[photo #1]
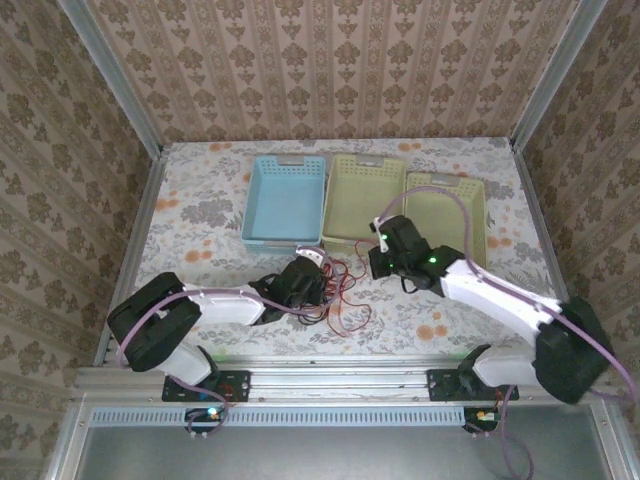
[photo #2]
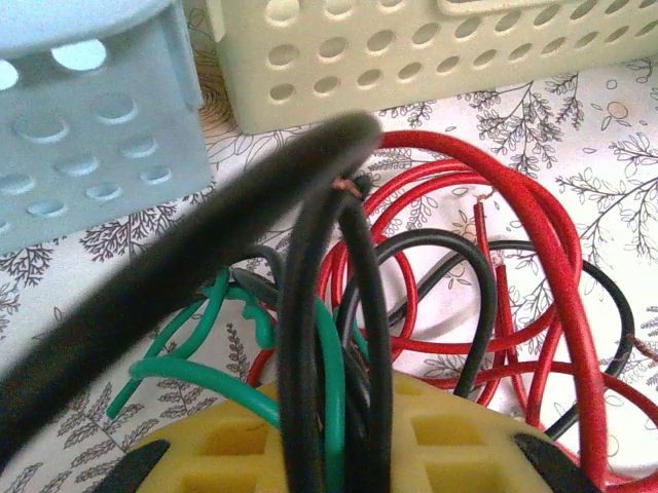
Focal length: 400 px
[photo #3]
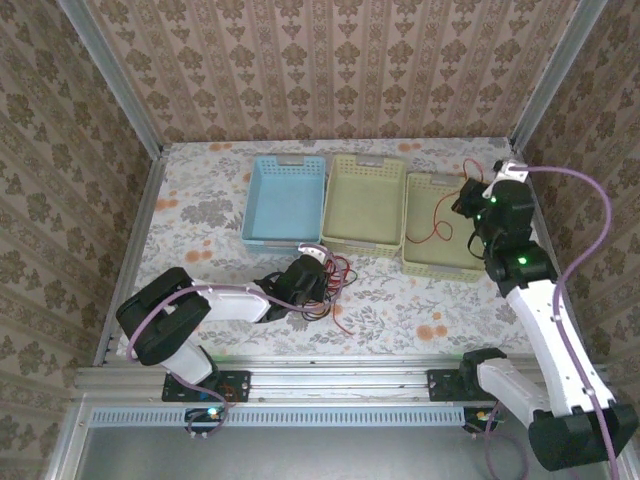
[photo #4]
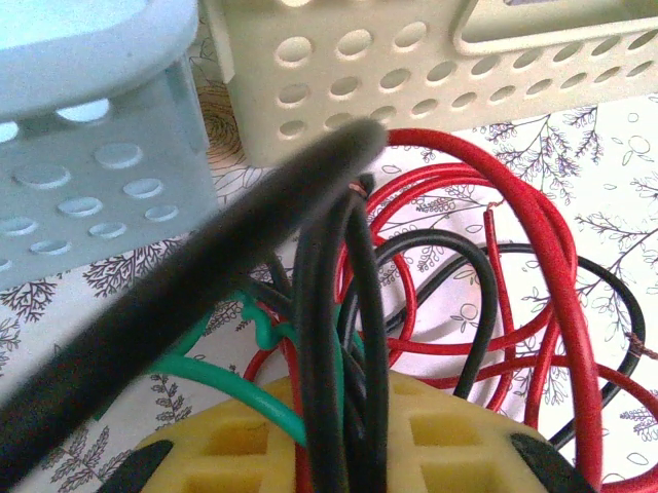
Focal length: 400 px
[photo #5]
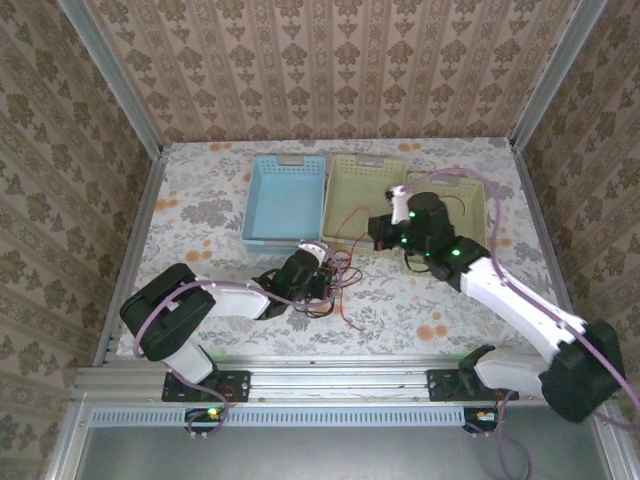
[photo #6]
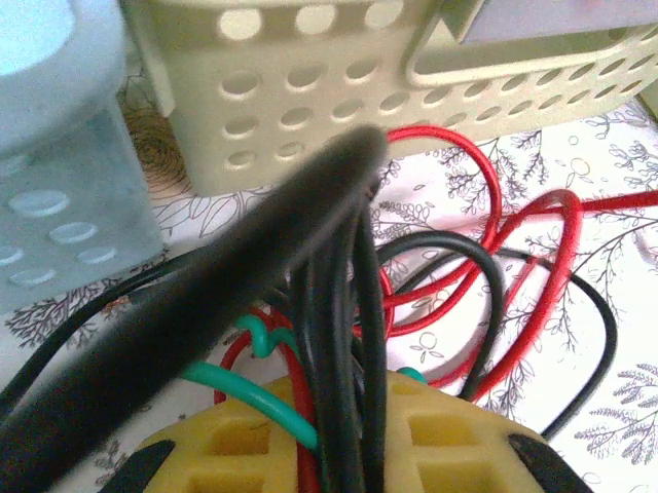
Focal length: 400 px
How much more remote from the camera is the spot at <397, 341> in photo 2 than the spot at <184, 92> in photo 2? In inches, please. 1.1 in
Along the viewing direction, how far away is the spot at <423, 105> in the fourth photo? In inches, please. 5.1 in
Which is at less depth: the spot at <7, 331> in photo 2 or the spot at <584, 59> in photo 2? the spot at <7, 331> in photo 2
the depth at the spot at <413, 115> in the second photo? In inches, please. 6.2 in
